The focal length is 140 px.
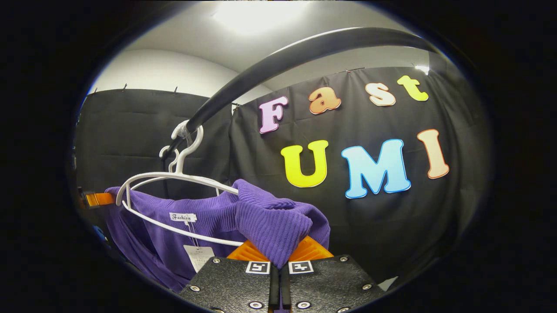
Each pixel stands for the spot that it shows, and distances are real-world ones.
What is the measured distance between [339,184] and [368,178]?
0.575ft

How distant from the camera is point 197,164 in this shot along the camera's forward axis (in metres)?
1.130

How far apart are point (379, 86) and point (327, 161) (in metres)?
0.708

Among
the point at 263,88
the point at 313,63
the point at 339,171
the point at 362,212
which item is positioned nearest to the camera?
the point at 362,212

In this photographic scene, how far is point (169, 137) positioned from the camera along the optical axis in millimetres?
957

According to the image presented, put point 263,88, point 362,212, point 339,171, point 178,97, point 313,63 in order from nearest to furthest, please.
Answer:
point 362,212, point 339,171, point 178,97, point 313,63, point 263,88

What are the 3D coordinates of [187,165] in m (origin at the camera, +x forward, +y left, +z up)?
(1.049, 0.814, -0.056)

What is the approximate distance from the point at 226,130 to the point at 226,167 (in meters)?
0.486

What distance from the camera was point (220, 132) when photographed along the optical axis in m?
1.403

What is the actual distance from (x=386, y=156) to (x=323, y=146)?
396 millimetres

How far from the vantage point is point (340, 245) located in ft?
2.020

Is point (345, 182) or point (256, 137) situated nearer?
point (345, 182)

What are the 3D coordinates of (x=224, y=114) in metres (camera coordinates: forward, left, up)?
(1.494, 0.657, 0.613)

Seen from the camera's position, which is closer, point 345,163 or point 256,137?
point 345,163

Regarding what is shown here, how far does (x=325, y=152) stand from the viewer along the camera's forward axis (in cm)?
82.0

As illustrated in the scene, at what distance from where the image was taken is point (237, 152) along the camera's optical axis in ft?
4.159

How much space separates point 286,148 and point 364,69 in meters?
0.946

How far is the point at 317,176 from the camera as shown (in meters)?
0.838

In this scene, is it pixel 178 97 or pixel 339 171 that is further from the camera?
pixel 178 97

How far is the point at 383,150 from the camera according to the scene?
1.965 ft

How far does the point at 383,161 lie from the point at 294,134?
24.32 inches

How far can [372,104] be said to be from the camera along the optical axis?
2.171 feet

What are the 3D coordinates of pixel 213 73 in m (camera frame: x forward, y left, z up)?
(1.748, 1.134, 1.678)
